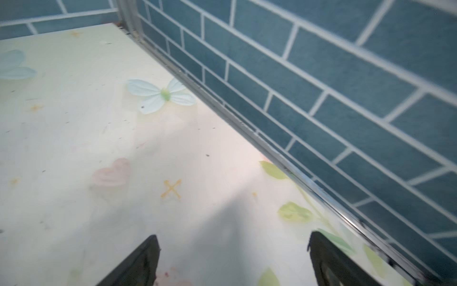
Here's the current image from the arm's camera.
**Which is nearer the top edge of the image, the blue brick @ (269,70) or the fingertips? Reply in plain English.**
The blue brick @ (269,70) is nearer the top of the image than the fingertips.

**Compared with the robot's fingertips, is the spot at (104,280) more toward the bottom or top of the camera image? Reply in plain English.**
The spot at (104,280) is nearer the bottom of the camera image than the robot's fingertips.

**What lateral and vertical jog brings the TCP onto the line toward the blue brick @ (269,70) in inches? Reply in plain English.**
Shift it 2.1 inches right and 2.9 inches up.

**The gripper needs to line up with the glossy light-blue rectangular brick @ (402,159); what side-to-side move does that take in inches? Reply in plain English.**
7.3 inches right, roughly.

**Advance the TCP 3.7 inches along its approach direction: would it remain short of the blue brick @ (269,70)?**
yes

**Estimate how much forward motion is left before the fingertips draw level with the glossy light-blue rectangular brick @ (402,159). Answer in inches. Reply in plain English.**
Something like 3.4 inches.

